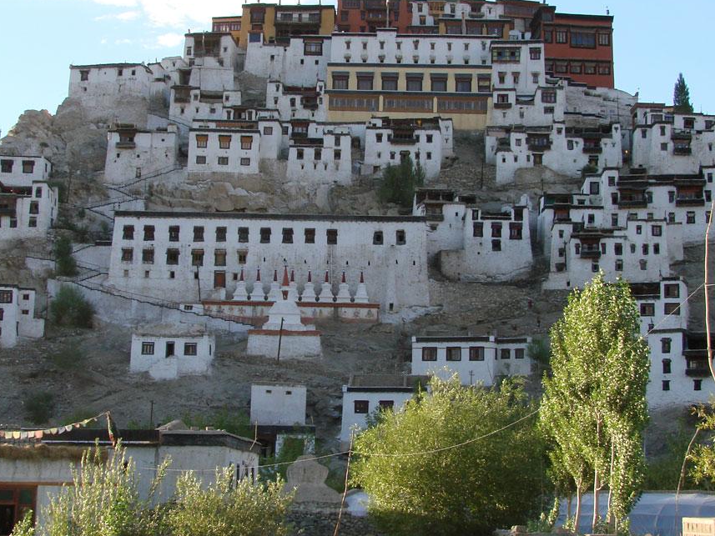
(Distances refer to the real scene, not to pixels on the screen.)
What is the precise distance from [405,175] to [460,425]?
4672 centimetres

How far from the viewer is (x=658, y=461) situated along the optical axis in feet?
140

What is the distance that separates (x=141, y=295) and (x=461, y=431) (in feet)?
127

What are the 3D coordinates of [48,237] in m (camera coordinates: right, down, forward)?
(-18.74, -1.82, 69.56)

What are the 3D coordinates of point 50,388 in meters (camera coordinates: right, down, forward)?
(-14.61, 5.72, 54.66)

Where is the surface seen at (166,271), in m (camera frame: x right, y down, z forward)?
(-10.98, 0.19, 66.00)

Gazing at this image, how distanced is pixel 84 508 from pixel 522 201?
55168mm

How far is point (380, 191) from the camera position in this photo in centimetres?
7521

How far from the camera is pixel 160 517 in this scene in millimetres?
23155

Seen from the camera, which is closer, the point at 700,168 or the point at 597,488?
the point at 597,488

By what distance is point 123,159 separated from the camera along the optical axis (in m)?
77.6

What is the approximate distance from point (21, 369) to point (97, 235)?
658 inches

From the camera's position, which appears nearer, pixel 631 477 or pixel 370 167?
pixel 631 477

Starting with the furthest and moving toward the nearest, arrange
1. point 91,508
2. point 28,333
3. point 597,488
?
1. point 28,333
2. point 597,488
3. point 91,508

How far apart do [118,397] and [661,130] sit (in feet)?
145

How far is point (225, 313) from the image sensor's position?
63.9 meters

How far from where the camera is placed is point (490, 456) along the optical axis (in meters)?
29.1

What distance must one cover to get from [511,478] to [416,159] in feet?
172

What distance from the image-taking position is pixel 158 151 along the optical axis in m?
77.9

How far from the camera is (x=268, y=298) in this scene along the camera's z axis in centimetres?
6384

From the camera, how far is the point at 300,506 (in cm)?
2854

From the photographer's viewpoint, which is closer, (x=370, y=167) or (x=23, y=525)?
(x=23, y=525)

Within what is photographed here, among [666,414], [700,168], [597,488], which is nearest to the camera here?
[597,488]
